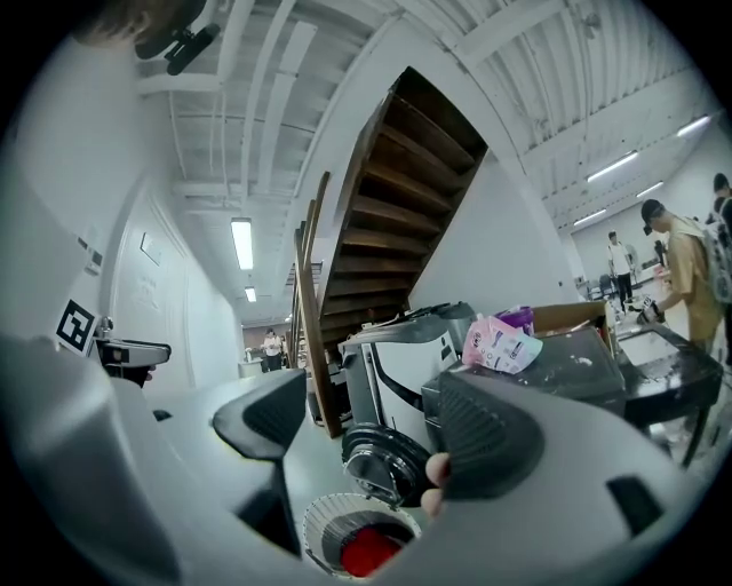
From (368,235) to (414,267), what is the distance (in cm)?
84.4

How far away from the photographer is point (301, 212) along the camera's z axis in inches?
65.25

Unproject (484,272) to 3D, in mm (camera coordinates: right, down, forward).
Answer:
(1172, -178, 1571)

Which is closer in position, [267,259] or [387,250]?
[387,250]

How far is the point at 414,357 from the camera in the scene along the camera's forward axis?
0.80 metres

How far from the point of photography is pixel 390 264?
1855 millimetres

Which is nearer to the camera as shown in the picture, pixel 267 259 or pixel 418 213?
pixel 418 213

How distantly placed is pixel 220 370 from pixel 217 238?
6.952ft

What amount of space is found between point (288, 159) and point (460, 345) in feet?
7.13

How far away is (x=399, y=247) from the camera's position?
65.94 inches

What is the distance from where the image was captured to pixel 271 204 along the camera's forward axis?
1681 mm

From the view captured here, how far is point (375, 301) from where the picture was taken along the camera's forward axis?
7.245 ft

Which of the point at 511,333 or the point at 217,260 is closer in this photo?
the point at 511,333

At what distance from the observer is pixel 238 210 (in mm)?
1308

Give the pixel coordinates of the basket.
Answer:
[326,529]

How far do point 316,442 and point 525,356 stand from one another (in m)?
1.97

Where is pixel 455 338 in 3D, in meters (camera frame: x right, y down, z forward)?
(0.704, 0.393, 1.301)

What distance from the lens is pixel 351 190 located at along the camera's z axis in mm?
1069
